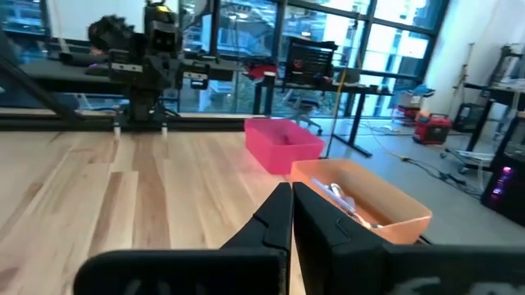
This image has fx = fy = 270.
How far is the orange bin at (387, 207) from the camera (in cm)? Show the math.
True span ≈ 20.1 cm
Edge pixels: (306, 160), (422, 232)
Span in the image = √((422 - 306)² + (232 - 160)²) = 137 px
Distance = focal length · true span / span in the image = 270 · 20.1 / 137 = 39.6 cm
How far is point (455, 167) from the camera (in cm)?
324.9
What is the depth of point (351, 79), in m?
2.964
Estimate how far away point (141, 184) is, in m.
0.444
